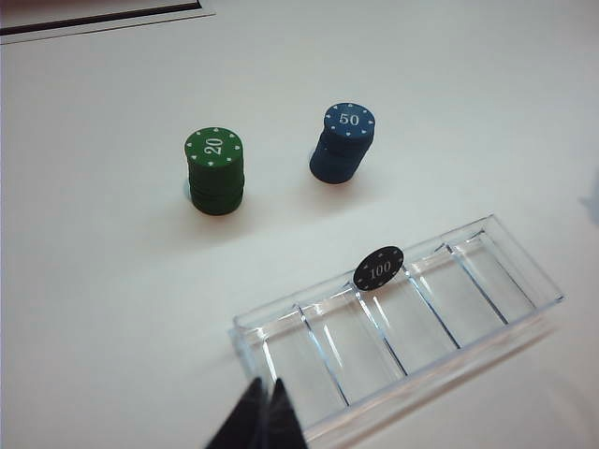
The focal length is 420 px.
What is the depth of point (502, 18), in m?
0.534
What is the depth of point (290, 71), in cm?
43.0
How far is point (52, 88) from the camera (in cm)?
38.2
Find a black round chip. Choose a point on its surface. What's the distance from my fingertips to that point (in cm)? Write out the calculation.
Where the fingertips would meet: at (265, 395), depth ≈ 9.5 cm
Black round chip: at (381, 266), depth ≈ 27.8 cm
Ahead = object depth − fingertip depth = 27.8 − 9.5 = 18.3 cm
Right of the fingertips ≈ 5.8 cm
Down from the fingertips ≈ -1.1 cm
Distance = √(ahead² + right² + down²) = √(18.3² + 5.8² + (-1.1)²) = 19.2 cm
